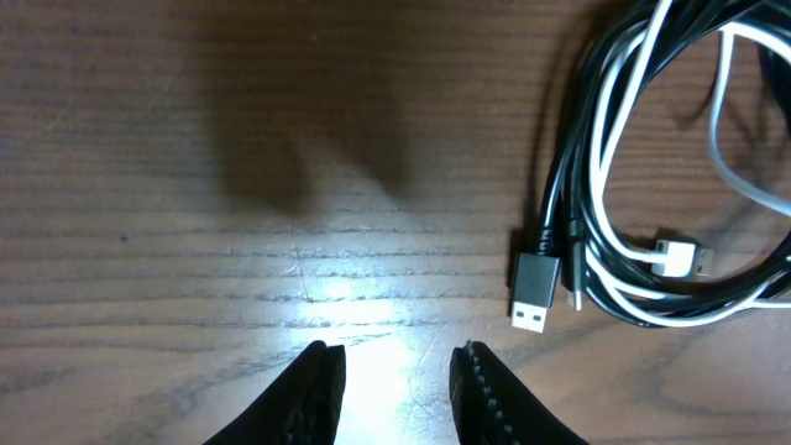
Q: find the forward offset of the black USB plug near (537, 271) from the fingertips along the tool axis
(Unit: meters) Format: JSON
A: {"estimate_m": 0.049}
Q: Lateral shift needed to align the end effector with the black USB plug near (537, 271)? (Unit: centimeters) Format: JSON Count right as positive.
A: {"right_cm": 4.9}
